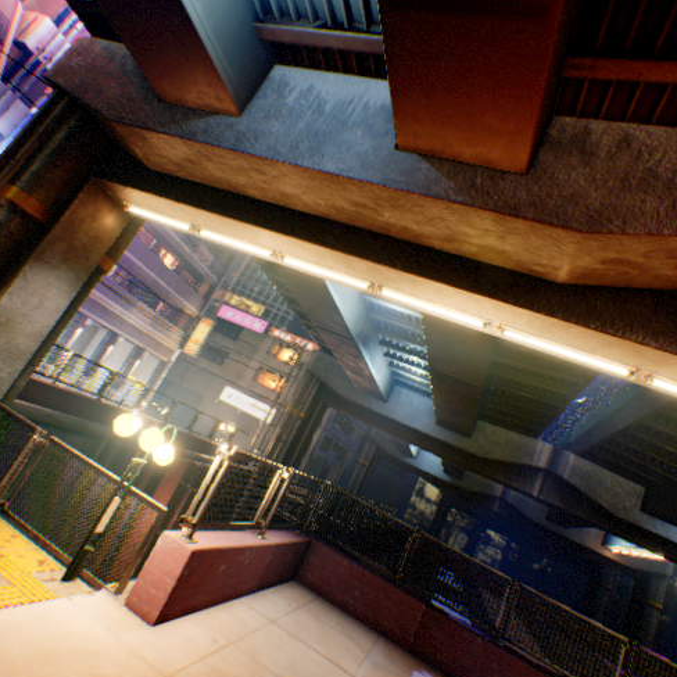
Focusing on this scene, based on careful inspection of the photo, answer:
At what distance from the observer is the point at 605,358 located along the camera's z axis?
7.51 metres

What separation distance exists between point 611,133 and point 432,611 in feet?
31.1

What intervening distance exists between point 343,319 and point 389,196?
10.1m

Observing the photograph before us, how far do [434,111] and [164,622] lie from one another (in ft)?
25.4

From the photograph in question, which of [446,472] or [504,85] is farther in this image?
[446,472]

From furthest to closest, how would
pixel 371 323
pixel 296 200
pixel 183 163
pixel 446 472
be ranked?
1. pixel 446 472
2. pixel 371 323
3. pixel 183 163
4. pixel 296 200

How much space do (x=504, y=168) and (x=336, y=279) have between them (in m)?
4.26

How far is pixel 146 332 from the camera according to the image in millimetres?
32307

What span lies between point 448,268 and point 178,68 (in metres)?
6.20

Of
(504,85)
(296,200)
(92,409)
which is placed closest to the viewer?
(504,85)

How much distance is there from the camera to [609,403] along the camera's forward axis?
21478 mm

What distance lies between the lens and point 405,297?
8993 mm

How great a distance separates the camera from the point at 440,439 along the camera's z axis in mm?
26700

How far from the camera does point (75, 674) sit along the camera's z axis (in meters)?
4.01

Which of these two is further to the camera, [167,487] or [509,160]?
[167,487]

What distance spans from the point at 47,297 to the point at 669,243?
1273 centimetres

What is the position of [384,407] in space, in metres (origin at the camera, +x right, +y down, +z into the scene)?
(2.97, 4.31, 28.20)

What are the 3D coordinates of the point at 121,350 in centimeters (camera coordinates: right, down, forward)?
(-1792, 92, 3695)

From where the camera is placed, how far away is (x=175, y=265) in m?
34.8

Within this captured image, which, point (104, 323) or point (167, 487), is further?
point (104, 323)

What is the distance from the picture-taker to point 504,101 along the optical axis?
5744mm

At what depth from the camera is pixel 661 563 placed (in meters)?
42.9

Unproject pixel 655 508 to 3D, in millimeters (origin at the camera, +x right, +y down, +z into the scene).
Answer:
(15411, 8223, 21505)
